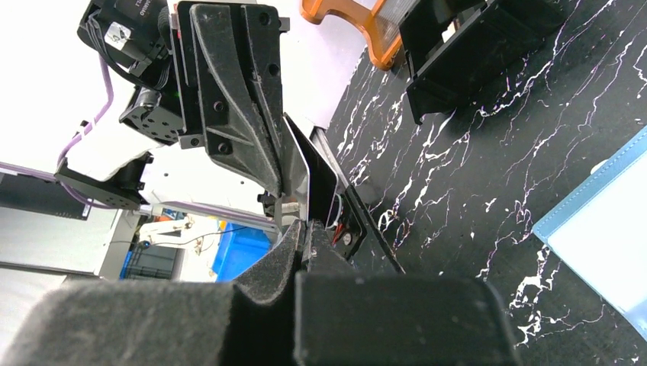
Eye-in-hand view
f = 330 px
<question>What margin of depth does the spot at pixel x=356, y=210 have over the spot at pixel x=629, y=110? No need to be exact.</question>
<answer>Around 319 mm.</answer>
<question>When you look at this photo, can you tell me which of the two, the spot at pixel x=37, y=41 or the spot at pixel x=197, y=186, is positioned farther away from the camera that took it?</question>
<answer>The spot at pixel x=37, y=41.</answer>
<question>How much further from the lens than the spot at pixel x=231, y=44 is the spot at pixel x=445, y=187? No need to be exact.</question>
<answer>Around 181 mm.</answer>
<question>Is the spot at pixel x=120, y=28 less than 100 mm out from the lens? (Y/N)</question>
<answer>N.</answer>
